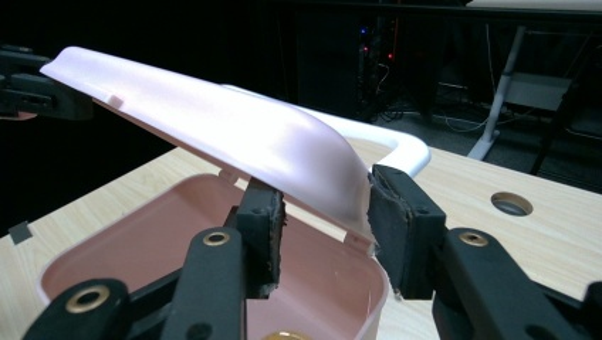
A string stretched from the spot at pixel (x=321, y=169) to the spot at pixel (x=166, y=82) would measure 0.070 metres.
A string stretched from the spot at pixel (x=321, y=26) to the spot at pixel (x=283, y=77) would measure 0.328 metres.
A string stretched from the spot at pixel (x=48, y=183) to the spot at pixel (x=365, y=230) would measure 1.329 metres.
